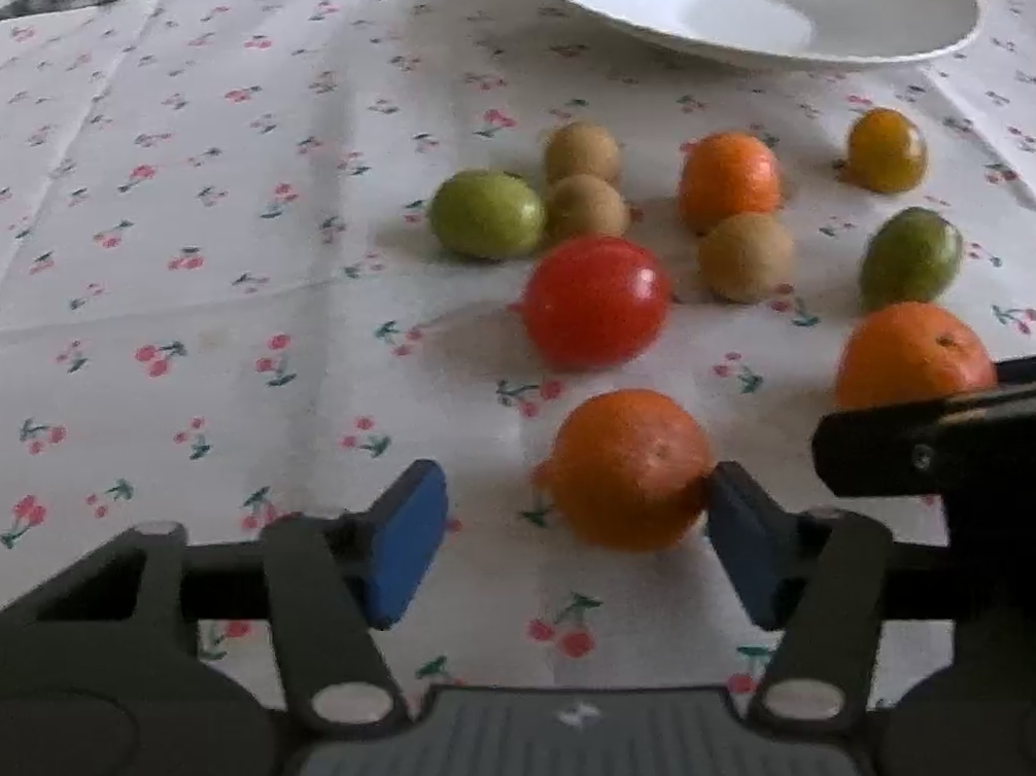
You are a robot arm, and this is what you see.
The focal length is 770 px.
Question: Judging by the photo, is the cherry-print cloth seen at (132, 268) more to the left or more to the right than the glossy round tomato seen at (595, 300)?
1. right 2. left
Answer: 2

Question: Does the glossy round tomato seen at (595, 300) measure wider than 0.08 metres?
1. Yes 2. No
Answer: 2

